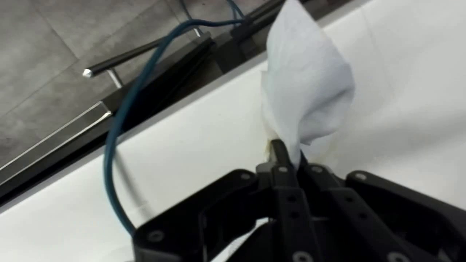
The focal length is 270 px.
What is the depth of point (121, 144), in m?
0.262
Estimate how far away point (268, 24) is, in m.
0.315
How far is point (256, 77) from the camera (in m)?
0.222
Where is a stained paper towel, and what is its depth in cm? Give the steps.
Position in the image: (308, 83)
Endpoints: (262, 110), (333, 45)
Size in pixels = sqrt((333 - 262)**2 + (110 - 45)**2) = 96 px
True size ~ 5.2 cm
Depth = focal length * true size / size in pixels = 270 * 5.2 / 96 = 14.6 cm
